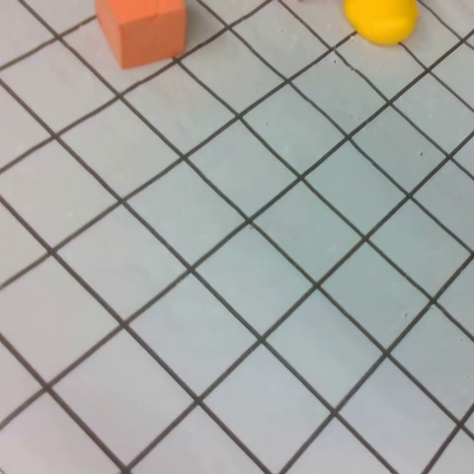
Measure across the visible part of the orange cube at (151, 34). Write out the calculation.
True span ≈ 4.3 cm
Endpoints: (104, 34), (185, 34)
Apparent span = 185 - 104 = 81 px
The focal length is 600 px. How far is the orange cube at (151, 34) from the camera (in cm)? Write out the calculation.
Distance = focal length × true span / apparent span = 600 × 4.3 / 81 = 31.9 cm
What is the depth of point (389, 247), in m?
0.321
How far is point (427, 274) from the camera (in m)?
0.321
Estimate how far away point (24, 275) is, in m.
0.271
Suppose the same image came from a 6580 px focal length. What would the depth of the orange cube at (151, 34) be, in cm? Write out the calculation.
Distance = focal length × true span / apparent span = 6580 × 4.3 / 81 = 349.3 cm
